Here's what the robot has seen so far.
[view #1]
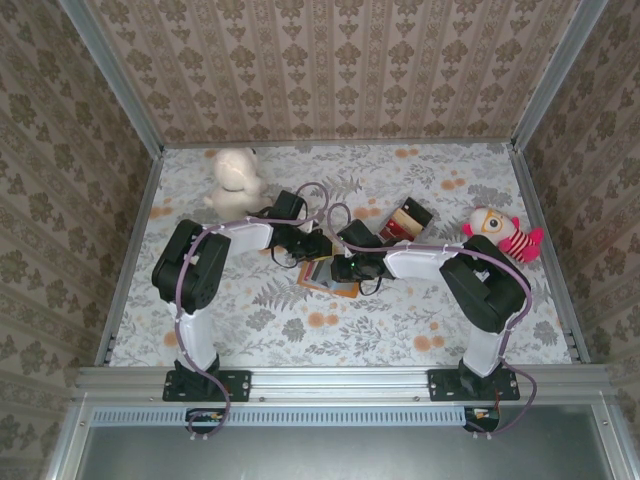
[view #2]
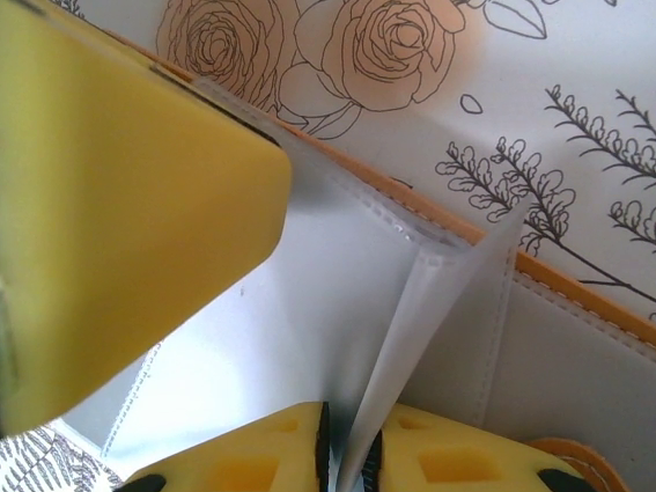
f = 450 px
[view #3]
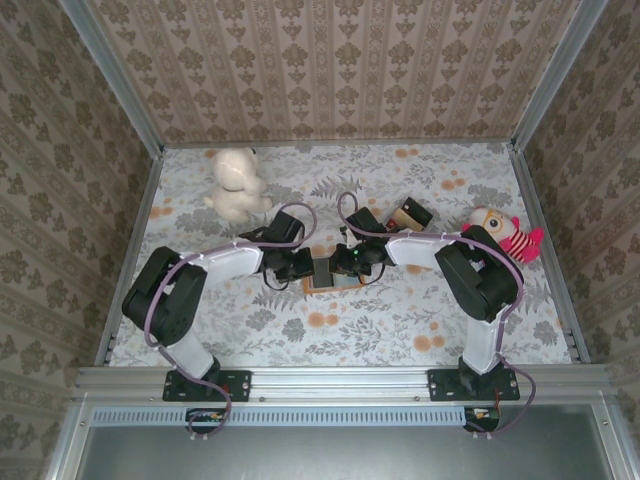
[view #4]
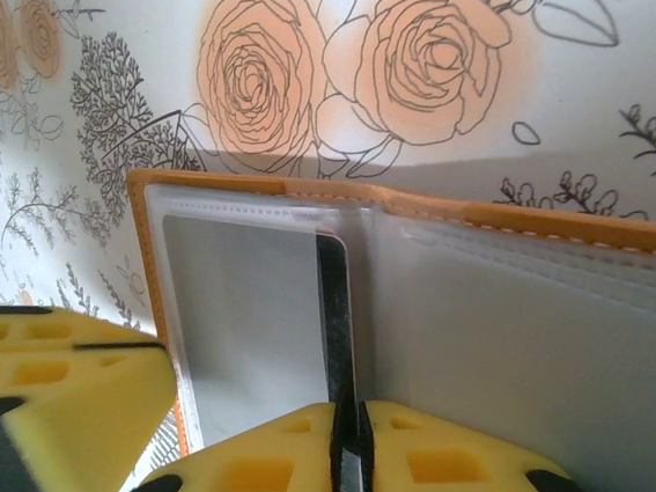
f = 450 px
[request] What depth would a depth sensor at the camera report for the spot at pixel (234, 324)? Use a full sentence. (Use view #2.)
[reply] From where the picture was taken, the spot at pixel (234, 324) is about 102 millimeters away.
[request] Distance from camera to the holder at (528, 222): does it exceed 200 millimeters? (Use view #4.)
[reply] Nope
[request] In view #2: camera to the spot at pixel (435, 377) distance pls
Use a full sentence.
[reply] The z-distance from the camera to the spot at pixel (435, 377) is 84 millimeters.
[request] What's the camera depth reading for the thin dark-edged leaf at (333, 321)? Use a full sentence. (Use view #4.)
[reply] The range from the camera to the thin dark-edged leaf at (333, 321) is 88 millimeters.
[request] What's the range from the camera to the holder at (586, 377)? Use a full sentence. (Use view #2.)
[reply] The distance from the camera to the holder at (586, 377) is 73 millimeters.
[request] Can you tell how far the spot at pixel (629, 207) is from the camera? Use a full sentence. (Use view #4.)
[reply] The distance between the camera and the spot at pixel (629, 207) comes out to 61 millimeters.
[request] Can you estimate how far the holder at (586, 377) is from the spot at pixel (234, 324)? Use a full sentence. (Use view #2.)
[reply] The distance of the spot at pixel (234, 324) from the holder at (586, 377) is about 70 millimeters.
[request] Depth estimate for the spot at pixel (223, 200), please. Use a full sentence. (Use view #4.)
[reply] The camera sees the spot at pixel (223, 200) at a depth of 103 millimeters.
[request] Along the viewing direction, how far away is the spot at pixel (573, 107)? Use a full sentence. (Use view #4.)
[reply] Along the camera's viewing axis, the spot at pixel (573, 107) is 62 millimeters out.
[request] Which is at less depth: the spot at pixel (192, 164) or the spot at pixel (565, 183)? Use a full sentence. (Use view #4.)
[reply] Weighing the spot at pixel (192, 164) against the spot at pixel (565, 183) for camera distance, the nearer is the spot at pixel (565, 183).
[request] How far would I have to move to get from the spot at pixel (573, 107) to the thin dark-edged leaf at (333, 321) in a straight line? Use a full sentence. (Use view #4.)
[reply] The straight-line distance between the spot at pixel (573, 107) and the thin dark-edged leaf at (333, 321) is 55 millimeters.
